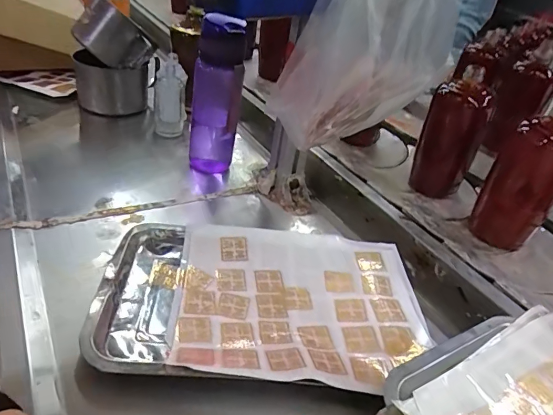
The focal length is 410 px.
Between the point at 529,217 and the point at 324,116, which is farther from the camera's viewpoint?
the point at 529,217

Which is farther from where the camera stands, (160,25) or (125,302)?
(160,25)

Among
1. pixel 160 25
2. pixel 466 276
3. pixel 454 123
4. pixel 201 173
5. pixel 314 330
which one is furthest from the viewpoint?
pixel 160 25

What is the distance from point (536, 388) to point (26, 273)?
0.498 meters

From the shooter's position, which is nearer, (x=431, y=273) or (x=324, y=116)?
(x=324, y=116)

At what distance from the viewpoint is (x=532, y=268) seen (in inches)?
21.42

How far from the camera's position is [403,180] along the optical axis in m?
0.680

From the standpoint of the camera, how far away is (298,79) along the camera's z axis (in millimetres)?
442

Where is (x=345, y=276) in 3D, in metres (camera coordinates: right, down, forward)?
(0.081, 0.082, 0.498)

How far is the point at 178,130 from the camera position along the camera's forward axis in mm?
735

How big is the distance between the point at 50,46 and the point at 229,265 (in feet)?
2.105

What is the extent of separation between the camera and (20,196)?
0.542 m

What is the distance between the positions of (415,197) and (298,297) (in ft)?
0.924

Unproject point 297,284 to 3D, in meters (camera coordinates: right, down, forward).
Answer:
(0.024, 0.090, 0.482)

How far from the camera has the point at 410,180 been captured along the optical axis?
66.9 cm

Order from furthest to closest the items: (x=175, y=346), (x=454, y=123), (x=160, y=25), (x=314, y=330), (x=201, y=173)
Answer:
(x=160, y=25)
(x=201, y=173)
(x=454, y=123)
(x=314, y=330)
(x=175, y=346)

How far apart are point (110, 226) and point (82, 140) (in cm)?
40.5

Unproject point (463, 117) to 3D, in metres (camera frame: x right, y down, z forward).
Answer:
(0.258, -0.123, 0.585)

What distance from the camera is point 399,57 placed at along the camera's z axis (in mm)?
396

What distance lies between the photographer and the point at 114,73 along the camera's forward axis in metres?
0.736

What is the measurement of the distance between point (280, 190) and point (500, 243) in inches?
12.25

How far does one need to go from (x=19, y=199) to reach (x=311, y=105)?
1.317 feet

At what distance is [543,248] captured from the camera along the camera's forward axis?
1.891 ft
